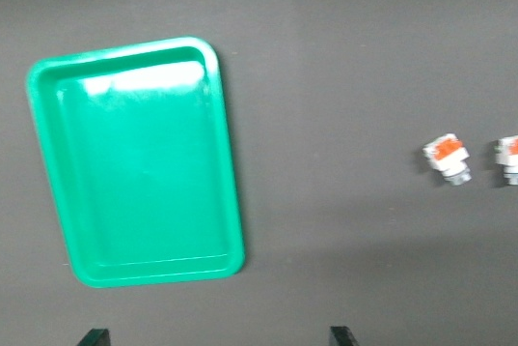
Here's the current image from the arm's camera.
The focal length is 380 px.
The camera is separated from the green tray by 53.2 centimeters.
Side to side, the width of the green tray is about 26.8 centimeters.
